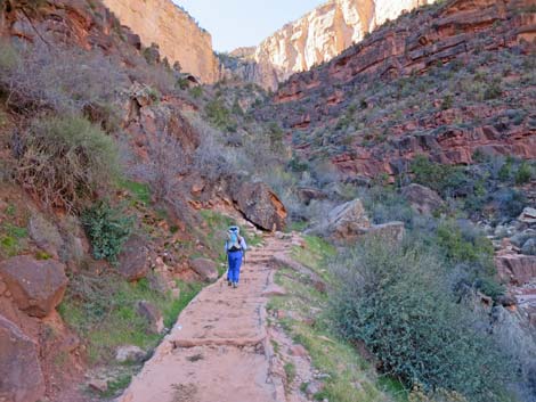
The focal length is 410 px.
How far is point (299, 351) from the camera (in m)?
4.84
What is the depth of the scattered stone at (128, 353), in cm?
452.0
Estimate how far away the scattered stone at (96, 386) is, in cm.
377.1
